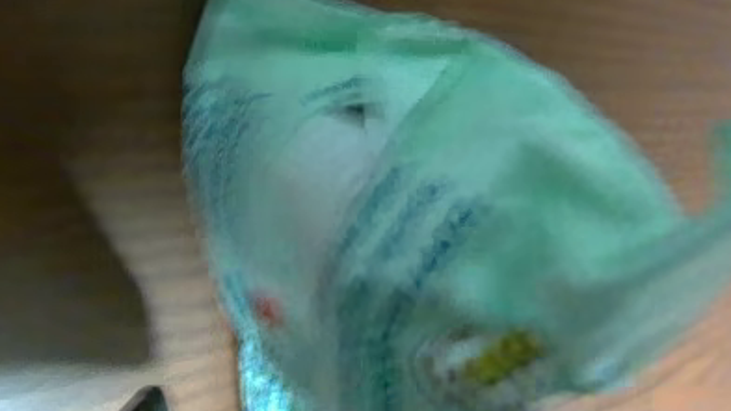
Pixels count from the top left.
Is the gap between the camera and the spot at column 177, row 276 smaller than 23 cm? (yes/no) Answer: yes
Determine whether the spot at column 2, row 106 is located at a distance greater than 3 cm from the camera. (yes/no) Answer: yes
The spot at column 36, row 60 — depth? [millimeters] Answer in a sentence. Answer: The z-distance from the camera to the spot at column 36, row 60 is 73 mm.
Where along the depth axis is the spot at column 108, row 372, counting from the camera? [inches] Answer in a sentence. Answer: From where the picture was taken, the spot at column 108, row 372 is about 3.8 in away.
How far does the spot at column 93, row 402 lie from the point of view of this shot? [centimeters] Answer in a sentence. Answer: In camera coordinates, the spot at column 93, row 402 has a depth of 9.8 cm.
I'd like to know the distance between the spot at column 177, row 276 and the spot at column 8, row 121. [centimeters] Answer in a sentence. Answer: From the spot at column 177, row 276 to the spot at column 8, row 121 it is 3.8 cm.
